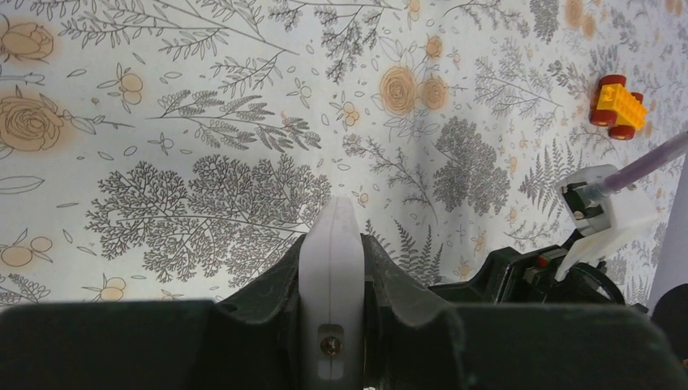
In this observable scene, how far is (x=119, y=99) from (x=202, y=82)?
4.5 centimetres

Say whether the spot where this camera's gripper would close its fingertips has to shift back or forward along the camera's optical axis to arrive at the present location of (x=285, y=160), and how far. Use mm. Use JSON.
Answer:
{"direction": "forward", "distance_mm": 96}

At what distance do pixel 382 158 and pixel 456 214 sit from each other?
109 mm

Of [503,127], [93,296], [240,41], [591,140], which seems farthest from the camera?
[591,140]

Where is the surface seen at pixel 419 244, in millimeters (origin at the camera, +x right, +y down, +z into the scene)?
(68, 43, 325)

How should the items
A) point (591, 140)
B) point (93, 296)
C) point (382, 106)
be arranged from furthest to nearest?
point (591, 140), point (382, 106), point (93, 296)

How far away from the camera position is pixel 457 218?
1.143 feet

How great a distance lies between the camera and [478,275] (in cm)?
25.2

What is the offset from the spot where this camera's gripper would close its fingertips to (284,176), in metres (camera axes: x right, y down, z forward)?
(-0.041, -0.034, 0.097)

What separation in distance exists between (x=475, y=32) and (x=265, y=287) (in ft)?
1.078

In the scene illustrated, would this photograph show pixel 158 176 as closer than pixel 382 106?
Yes

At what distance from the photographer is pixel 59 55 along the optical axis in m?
0.174

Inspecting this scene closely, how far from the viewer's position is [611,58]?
47.2 centimetres

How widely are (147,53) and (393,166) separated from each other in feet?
0.629

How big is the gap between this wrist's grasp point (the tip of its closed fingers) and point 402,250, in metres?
0.176

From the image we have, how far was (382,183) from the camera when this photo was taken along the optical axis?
0.293 m

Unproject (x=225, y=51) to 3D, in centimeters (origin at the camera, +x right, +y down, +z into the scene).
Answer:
(-7.4, -9.1, 21.5)

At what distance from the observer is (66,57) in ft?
0.576

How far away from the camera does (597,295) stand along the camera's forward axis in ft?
0.776

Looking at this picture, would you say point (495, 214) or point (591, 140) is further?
point (591, 140)

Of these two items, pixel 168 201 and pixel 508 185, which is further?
pixel 508 185

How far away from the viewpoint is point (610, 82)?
0.446 meters

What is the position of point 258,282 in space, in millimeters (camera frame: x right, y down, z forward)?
(-24, 23, 95)

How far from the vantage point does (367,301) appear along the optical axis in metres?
0.093

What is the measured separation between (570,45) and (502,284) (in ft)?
1.134

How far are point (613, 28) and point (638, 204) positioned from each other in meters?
0.383

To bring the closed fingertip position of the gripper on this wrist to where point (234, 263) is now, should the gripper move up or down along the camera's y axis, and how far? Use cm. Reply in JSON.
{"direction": "down", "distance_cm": 2.5}
